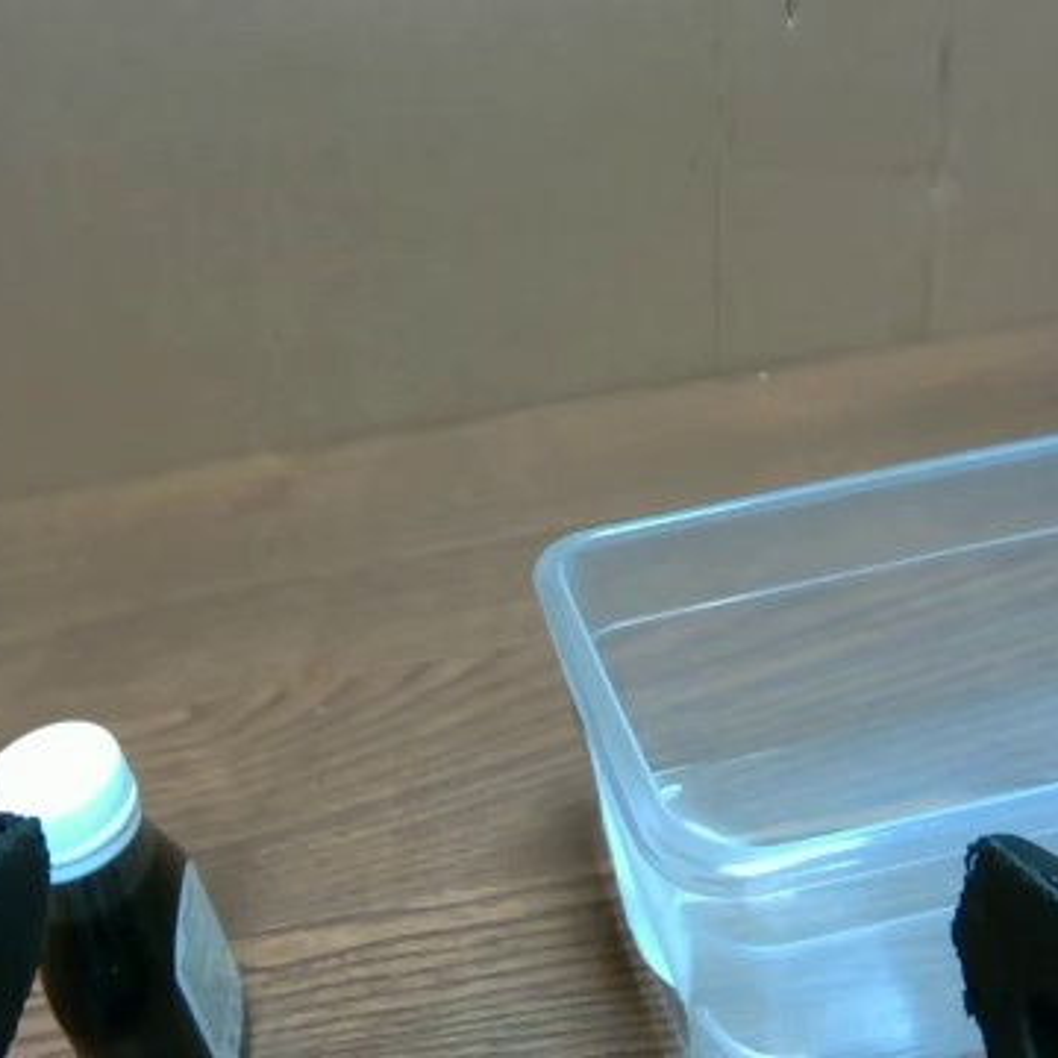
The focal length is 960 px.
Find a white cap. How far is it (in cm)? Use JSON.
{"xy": [57, 780], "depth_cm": 20.2}
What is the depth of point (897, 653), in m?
0.330
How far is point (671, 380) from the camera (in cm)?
63.6
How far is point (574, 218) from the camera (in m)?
0.580
